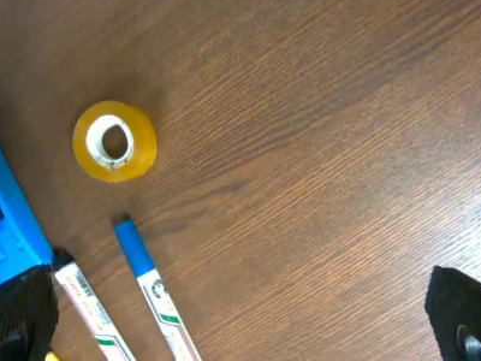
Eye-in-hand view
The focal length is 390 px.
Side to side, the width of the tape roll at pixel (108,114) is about 5.7 cm.
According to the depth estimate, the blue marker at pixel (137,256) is 27.0 cm from the camera.
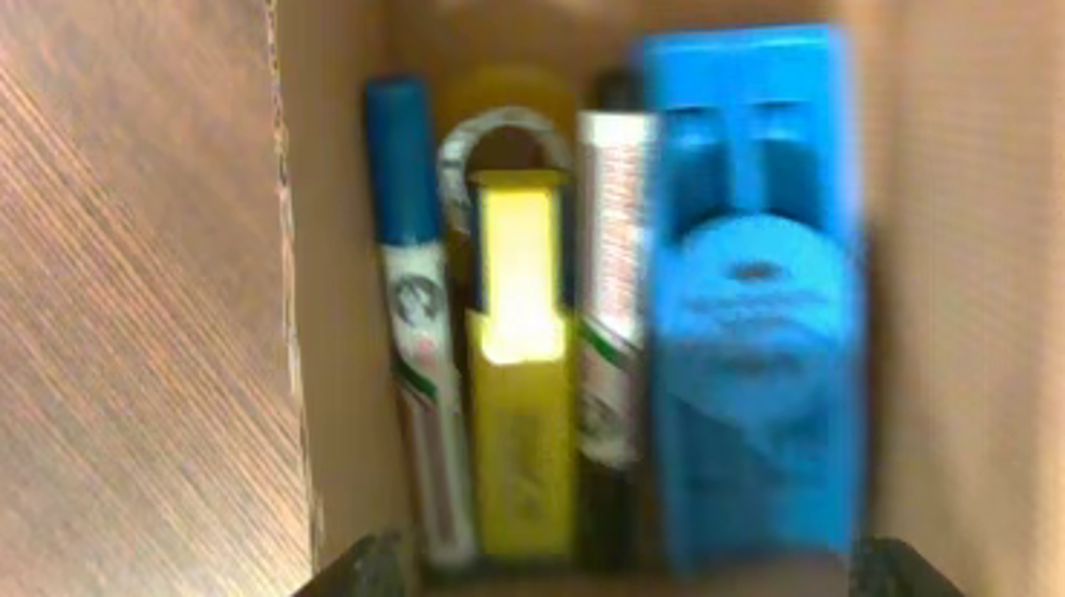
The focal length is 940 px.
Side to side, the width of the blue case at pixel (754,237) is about 5.4 cm.
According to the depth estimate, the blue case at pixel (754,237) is 23.8 cm from the camera.
